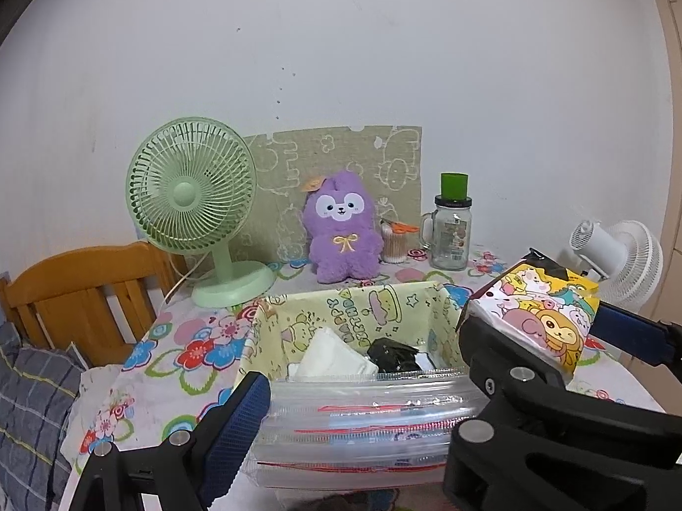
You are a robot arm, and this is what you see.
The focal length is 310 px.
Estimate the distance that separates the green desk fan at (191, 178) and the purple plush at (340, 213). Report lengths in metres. roughly 0.276 m
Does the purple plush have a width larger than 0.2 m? no
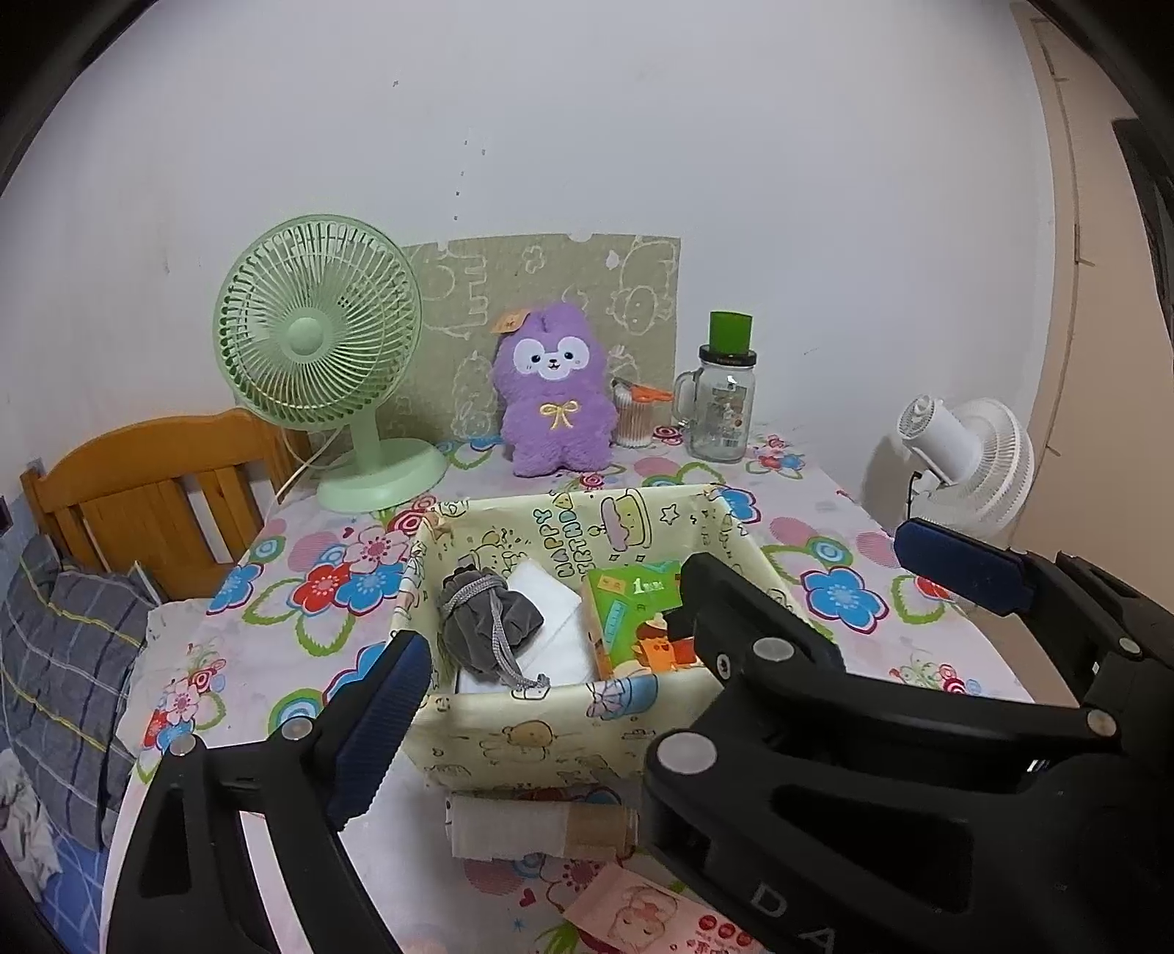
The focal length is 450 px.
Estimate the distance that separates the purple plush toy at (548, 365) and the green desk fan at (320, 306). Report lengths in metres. roughly 0.272 m
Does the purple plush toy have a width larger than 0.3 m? no
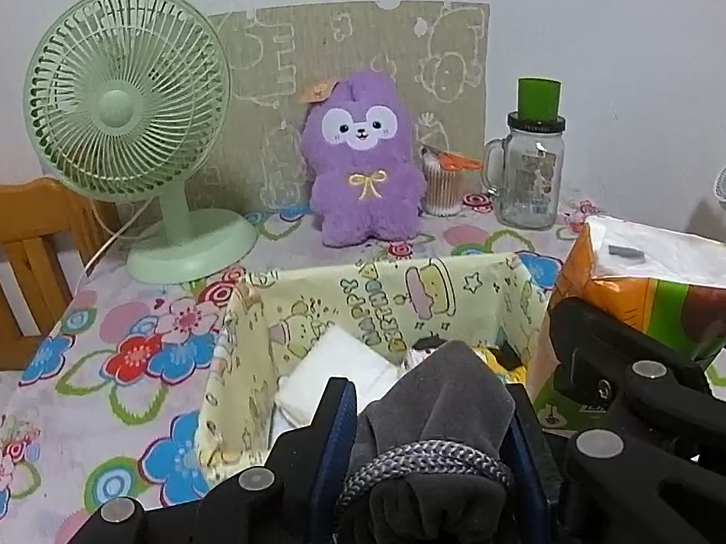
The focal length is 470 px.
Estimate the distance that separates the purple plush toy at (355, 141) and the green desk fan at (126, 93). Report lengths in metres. roughly 0.271 m
